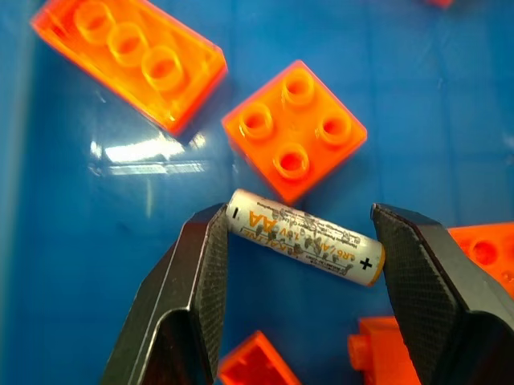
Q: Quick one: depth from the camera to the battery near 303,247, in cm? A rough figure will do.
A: 9 cm
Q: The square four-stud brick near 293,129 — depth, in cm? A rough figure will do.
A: 10 cm
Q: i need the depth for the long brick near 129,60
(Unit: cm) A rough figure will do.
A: 10 cm
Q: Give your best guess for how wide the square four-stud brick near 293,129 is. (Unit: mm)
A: 33 mm
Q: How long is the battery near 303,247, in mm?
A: 50 mm
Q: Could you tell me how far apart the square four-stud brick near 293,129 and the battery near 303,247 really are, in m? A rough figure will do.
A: 0.04 m
